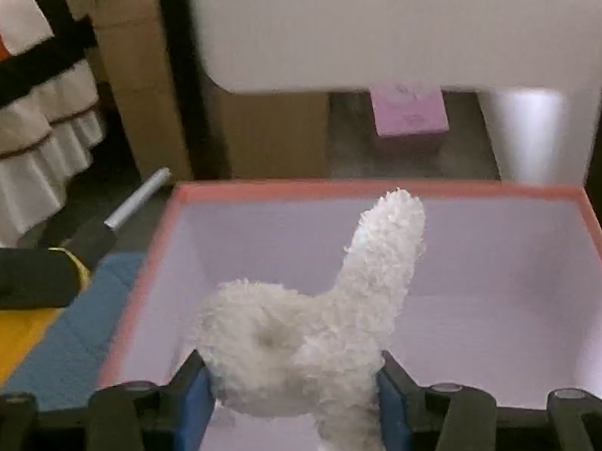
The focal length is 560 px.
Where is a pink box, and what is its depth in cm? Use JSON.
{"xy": [407, 110], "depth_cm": 116.5}
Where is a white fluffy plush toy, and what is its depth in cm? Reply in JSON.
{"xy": [317, 329], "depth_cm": 13.3}
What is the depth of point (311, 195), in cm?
41.0
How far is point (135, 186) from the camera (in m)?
1.247
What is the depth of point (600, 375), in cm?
32.3
